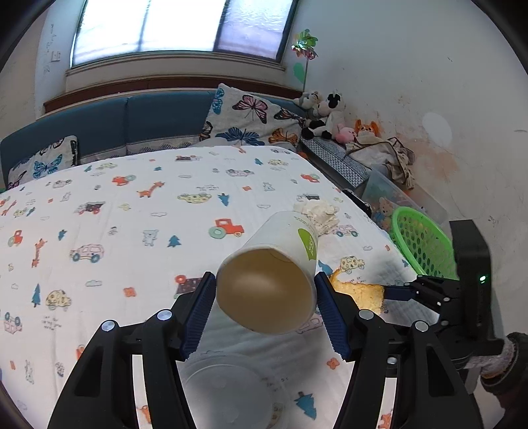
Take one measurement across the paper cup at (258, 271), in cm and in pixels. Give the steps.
True size ≈ 5.3 cm
Endpoints: (218, 271), (315, 273)
Size in pixels = sqrt((315 - 218)^2 + (273 - 271)^2) = 97 px
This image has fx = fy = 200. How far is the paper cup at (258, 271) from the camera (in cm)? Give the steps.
Depth = focal length * true size / size in pixels = 200 * 5.3 / 97 = 10.9 cm
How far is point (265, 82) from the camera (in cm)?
143.2
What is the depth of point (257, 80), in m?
1.547
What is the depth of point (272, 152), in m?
0.484
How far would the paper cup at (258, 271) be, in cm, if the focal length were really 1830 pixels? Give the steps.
Depth = focal length * true size / size in pixels = 1830 * 5.3 / 97 = 100.0 cm
